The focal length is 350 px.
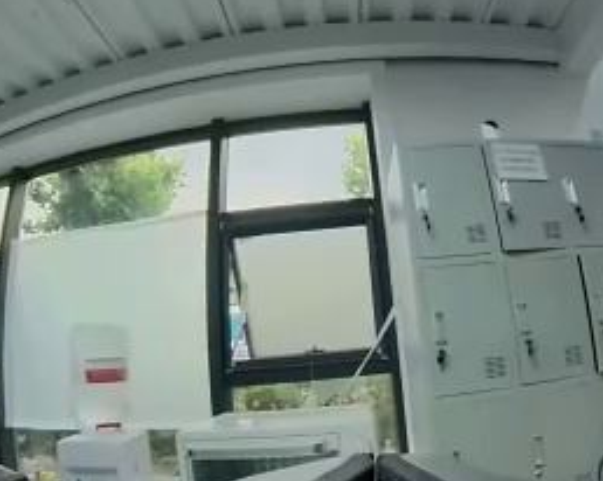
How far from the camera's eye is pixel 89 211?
2.238 m

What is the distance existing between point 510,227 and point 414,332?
48.9cm

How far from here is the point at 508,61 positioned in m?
1.794

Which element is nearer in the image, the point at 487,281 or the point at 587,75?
the point at 487,281

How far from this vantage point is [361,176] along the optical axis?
2032 millimetres

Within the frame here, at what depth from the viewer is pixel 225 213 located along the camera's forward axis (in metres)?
2.007

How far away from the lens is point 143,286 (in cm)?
201.5

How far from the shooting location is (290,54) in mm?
1860

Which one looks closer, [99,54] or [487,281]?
[487,281]

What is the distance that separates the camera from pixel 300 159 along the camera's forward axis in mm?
2125

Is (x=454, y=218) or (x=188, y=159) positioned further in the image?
(x=188, y=159)

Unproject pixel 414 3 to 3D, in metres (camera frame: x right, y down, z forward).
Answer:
(0.569, -1.329, 1.723)

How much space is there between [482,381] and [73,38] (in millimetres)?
2600

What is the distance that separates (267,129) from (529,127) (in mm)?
1521

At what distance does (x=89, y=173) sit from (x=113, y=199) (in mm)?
313

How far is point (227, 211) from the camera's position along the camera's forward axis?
6.744 feet

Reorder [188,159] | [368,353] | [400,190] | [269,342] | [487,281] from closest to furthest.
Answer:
[487,281], [400,190], [368,353], [269,342], [188,159]

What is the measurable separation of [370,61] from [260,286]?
4.601ft

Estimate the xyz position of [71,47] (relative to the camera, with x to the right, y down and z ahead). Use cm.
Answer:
(-136.7, -113.6, 185.8)

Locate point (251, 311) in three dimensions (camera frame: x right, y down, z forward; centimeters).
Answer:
(-28.8, 39.5, 197.3)

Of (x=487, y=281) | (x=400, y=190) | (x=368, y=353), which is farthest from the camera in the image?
(x=368, y=353)

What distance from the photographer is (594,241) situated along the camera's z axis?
0.997 m

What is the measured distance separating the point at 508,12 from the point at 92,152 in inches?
109.11
